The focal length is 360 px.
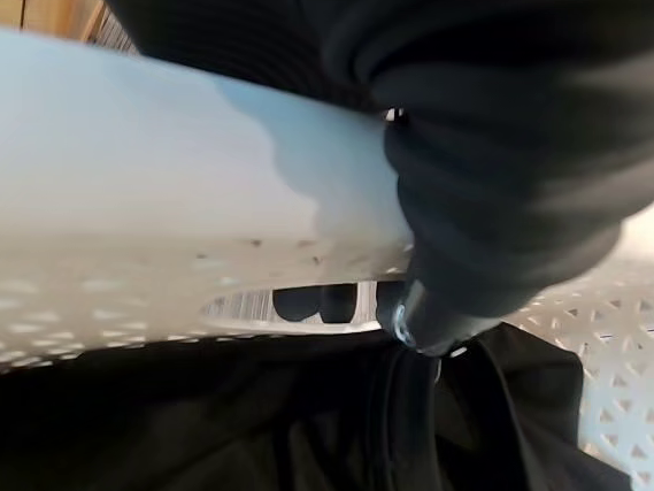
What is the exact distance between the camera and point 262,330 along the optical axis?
126 millimetres

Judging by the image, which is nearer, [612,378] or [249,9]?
[249,9]

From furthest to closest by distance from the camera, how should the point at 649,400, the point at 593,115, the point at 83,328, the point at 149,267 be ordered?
the point at 649,400
the point at 83,328
the point at 149,267
the point at 593,115

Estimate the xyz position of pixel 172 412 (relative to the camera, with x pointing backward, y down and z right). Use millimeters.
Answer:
(-126, 59, -55)

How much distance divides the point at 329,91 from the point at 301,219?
0.026m

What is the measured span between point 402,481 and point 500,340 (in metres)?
0.087

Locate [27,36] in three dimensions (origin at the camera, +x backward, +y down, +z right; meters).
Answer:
(-0.047, -0.027, -0.039)

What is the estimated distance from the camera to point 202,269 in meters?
0.068

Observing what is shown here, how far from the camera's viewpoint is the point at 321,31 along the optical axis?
55 millimetres

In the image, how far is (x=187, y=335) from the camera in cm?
11.7

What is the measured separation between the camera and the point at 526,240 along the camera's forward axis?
56 millimetres

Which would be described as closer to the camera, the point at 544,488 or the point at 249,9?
the point at 249,9

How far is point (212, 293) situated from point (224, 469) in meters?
0.080

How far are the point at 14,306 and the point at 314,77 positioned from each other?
0.070m

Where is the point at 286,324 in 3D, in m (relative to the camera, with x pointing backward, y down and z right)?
(-0.123, 0.028, -0.014)

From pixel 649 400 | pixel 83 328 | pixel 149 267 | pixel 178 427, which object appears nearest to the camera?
pixel 149 267

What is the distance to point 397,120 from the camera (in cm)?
6.3

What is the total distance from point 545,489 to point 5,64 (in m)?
0.207

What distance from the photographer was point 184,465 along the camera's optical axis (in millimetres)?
120

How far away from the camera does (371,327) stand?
0.462 feet

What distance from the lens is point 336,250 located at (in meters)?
0.071

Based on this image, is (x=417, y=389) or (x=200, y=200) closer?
(x=200, y=200)

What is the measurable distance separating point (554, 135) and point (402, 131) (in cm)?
2.3
